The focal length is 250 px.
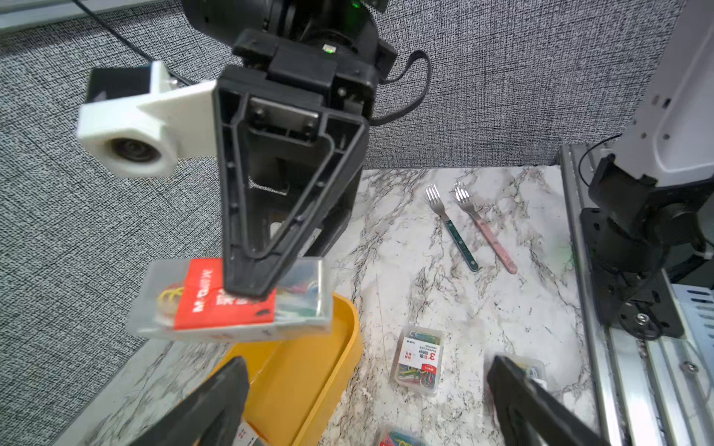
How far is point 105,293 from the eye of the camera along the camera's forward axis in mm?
489

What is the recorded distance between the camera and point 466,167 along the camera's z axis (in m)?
0.596

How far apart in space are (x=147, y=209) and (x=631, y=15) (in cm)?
96.8

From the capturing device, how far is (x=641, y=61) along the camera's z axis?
0.440 m

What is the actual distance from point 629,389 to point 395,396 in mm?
245

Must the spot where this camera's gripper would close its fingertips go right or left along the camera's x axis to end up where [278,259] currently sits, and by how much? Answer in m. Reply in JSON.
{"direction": "left", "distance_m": 0.032}

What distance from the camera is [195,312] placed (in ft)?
0.287

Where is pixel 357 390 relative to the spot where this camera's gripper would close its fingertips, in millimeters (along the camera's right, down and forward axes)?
(-9, 145, 223)

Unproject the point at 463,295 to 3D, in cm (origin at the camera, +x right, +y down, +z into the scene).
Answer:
(14.8, 9.5, 37.3)

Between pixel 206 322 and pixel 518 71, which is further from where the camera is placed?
pixel 518 71

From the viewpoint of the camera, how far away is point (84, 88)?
0.449 metres

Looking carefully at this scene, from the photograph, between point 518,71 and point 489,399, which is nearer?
point 489,399

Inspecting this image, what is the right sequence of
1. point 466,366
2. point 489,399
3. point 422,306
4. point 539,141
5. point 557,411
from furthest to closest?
point 539,141 > point 422,306 > point 466,366 > point 489,399 > point 557,411

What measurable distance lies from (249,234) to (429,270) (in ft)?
1.187

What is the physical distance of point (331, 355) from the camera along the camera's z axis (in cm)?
35.4

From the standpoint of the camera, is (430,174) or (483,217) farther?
(430,174)

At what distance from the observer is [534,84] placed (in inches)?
20.26

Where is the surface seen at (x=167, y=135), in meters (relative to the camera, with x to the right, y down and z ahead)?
(-0.101, -0.044, 0.128)

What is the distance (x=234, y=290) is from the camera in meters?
0.087

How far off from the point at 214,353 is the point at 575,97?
31.75 inches

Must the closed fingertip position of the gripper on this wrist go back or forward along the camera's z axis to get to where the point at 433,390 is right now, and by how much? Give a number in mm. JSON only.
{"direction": "forward", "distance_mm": 189}

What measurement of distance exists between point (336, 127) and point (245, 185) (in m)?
0.043

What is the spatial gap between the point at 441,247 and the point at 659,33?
0.487m

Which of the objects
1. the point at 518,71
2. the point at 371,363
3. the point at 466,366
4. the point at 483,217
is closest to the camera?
the point at 466,366

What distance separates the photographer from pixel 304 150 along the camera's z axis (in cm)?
10.7

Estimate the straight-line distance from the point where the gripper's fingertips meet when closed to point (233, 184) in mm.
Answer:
84

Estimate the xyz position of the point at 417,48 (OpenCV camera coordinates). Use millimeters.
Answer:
(115, -364, 543)
